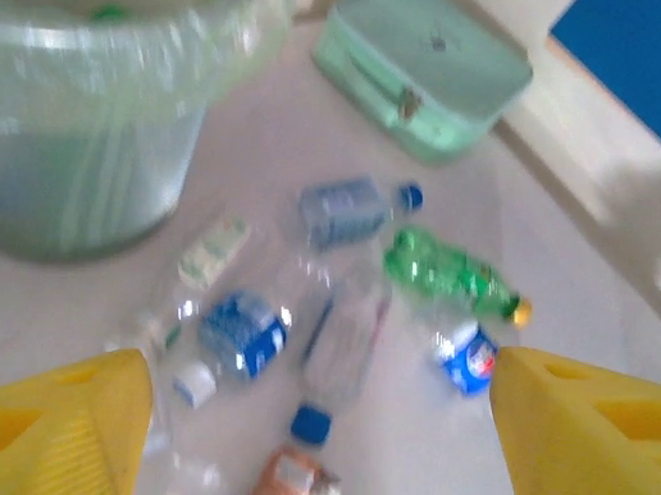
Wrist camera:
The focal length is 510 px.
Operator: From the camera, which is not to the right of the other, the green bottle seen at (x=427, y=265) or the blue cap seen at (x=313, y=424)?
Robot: the blue cap
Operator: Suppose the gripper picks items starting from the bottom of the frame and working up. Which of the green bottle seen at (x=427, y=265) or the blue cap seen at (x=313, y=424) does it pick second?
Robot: the green bottle
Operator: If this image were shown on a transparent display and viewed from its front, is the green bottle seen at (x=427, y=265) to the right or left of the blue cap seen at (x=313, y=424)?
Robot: right
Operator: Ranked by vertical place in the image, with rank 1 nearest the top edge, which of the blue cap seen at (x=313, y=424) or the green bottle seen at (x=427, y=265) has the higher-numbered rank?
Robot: the blue cap
